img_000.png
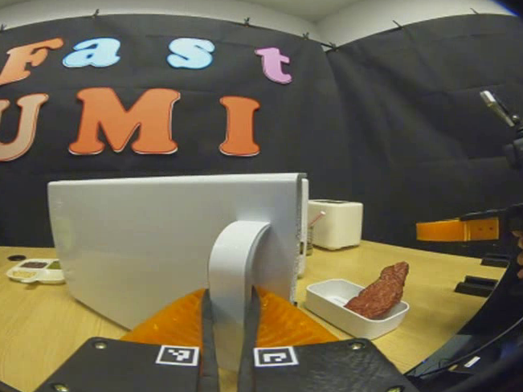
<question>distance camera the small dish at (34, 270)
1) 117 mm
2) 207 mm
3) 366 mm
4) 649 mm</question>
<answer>3</answer>
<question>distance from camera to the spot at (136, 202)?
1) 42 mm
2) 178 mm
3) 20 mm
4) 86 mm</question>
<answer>2</answer>
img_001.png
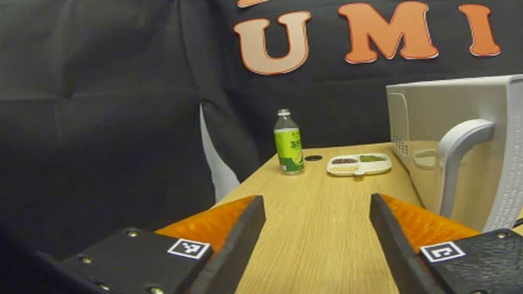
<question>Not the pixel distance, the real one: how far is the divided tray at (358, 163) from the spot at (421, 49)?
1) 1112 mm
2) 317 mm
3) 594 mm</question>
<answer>3</answer>
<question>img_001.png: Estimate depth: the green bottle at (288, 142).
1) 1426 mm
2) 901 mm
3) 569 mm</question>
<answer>3</answer>
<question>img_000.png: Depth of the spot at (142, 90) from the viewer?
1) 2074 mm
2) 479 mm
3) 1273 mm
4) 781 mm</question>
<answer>4</answer>
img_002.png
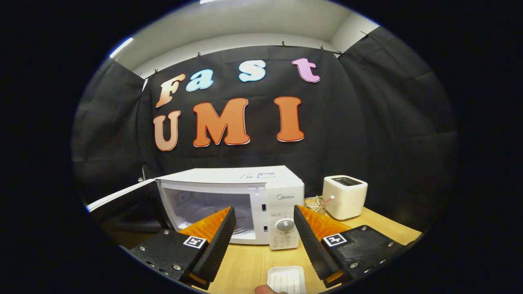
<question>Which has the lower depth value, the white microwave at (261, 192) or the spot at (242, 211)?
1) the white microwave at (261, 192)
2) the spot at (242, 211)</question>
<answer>1</answer>
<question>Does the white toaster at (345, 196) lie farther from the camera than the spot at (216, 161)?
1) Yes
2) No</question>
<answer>2</answer>
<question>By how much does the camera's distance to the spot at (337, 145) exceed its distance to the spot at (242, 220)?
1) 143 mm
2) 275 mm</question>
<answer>2</answer>
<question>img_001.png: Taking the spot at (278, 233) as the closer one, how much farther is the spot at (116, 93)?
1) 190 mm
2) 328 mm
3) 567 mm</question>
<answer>2</answer>
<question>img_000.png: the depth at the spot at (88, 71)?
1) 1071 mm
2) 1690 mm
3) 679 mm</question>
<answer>3</answer>
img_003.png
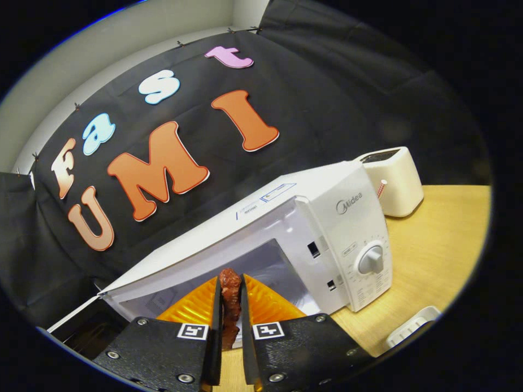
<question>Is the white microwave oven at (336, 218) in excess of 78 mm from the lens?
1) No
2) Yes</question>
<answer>2</answer>
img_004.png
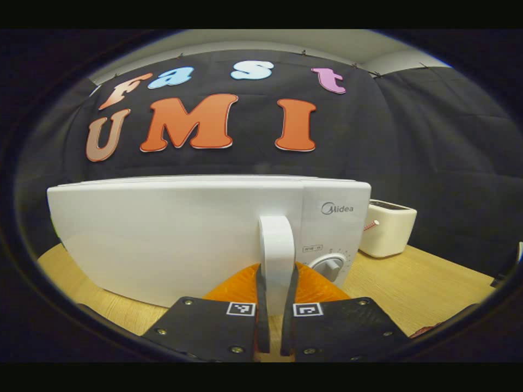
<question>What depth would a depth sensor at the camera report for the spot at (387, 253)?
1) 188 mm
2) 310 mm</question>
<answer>2</answer>
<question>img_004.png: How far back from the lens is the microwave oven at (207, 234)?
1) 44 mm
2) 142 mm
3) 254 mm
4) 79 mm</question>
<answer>2</answer>
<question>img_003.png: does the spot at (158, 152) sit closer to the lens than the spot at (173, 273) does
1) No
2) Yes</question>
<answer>1</answer>
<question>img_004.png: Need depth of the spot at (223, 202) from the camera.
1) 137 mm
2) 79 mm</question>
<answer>1</answer>
